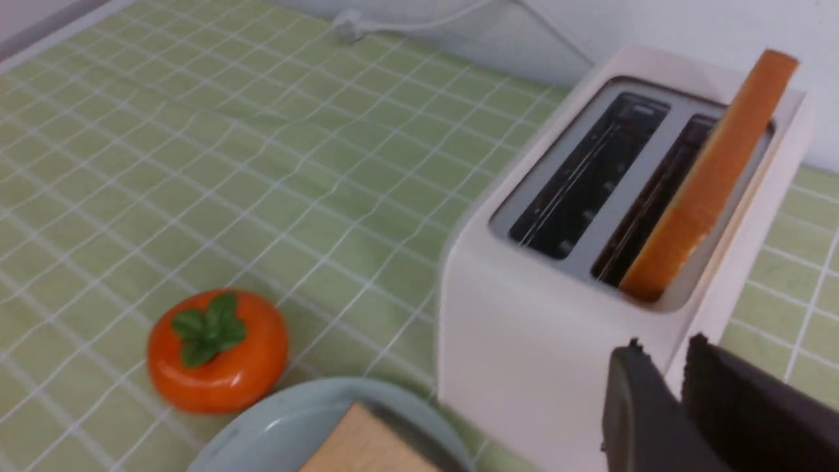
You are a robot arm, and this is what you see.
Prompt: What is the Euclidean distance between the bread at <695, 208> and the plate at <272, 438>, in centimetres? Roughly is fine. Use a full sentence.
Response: The estimated distance from the plate at <272, 438> to the bread at <695, 208> is 29 cm.

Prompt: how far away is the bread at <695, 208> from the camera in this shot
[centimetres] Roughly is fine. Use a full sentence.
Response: The range from the camera to the bread at <695, 208> is 22 cm.

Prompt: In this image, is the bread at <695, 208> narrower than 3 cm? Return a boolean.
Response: True

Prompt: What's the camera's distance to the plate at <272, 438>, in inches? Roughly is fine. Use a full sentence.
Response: The estimated depth of the plate at <272, 438> from the camera is 15 in.

